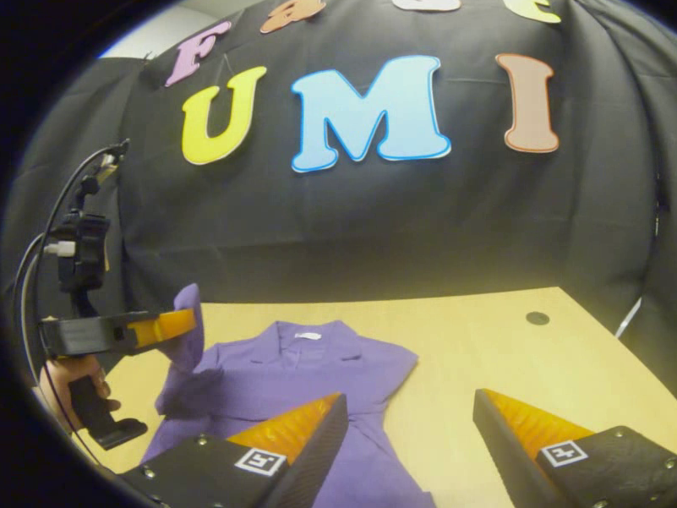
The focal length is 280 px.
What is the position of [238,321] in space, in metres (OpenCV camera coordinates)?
(-0.261, 0.184, 0.641)

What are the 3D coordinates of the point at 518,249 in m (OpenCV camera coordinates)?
(0.409, -0.018, 0.525)

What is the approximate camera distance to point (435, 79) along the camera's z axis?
447mm

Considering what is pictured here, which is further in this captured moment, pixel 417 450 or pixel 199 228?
pixel 199 228

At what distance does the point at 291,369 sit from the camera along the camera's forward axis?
16.98 inches

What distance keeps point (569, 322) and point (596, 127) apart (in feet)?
1.78

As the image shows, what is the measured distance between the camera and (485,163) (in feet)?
1.58

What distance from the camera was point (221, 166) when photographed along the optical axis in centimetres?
65.9

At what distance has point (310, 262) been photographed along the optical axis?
25.99 inches

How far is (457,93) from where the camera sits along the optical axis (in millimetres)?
445

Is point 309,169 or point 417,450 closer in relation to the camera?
point 417,450

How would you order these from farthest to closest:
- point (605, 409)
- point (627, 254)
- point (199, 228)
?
point (199, 228)
point (627, 254)
point (605, 409)

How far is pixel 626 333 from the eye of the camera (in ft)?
1.28

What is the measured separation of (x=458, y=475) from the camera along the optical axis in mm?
173

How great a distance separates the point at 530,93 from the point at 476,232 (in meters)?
0.41

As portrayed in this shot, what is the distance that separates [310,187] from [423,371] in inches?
19.18

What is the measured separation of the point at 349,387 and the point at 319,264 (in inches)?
14.11

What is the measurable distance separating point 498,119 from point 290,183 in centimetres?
49.4

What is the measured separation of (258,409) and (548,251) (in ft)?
2.32

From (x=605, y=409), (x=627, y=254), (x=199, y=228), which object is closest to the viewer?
(x=605, y=409)

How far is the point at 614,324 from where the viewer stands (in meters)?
0.42

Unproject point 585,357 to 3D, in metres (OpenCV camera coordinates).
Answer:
(0.394, 0.193, 0.274)

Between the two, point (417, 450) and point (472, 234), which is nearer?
point (417, 450)
